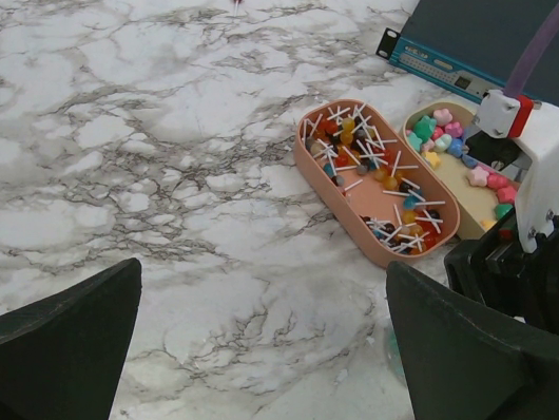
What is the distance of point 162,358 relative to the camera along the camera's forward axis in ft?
1.154

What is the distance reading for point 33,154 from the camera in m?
0.428

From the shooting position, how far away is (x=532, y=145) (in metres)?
0.198

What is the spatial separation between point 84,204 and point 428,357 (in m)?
0.383

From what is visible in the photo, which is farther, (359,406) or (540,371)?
(359,406)

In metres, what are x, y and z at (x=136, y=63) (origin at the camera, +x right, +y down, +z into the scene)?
(-0.173, -0.177, 0.502)

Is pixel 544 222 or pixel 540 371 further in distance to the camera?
pixel 544 222

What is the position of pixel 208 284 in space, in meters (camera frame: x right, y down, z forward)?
(-0.067, 0.070, 0.387)

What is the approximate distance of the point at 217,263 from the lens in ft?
1.305

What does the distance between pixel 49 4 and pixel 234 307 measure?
1.509 ft

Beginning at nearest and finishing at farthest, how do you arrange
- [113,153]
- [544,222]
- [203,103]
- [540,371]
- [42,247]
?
[540,371]
[544,222]
[42,247]
[113,153]
[203,103]

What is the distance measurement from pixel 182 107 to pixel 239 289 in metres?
0.227

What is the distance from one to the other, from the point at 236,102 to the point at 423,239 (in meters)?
0.262

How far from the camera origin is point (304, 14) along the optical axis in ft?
1.909

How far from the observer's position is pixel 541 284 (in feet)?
0.695

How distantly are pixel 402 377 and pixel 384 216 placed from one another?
15.9cm

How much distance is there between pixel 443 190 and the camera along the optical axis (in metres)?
0.420

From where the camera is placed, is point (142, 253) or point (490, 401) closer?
point (490, 401)

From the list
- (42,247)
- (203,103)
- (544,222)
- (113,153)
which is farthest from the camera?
(203,103)

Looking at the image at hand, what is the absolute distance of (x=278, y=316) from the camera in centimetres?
38.1

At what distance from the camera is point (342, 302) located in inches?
15.53

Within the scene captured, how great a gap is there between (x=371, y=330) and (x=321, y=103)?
0.900 feet

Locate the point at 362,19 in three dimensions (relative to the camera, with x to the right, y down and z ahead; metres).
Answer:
(0.118, -0.272, 0.592)
